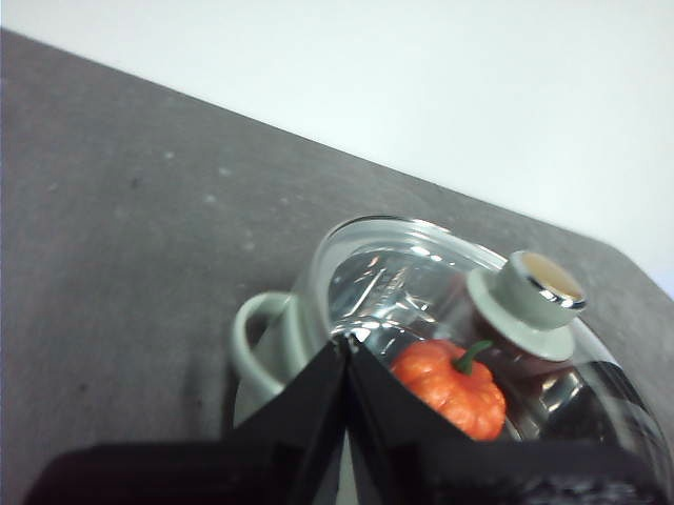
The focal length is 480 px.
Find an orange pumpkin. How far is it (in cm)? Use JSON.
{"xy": [453, 388], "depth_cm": 29.5}
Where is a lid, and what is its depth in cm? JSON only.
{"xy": [421, 285], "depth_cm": 38.1}
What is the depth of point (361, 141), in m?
0.81
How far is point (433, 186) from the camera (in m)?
0.89
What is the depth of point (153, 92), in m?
0.67
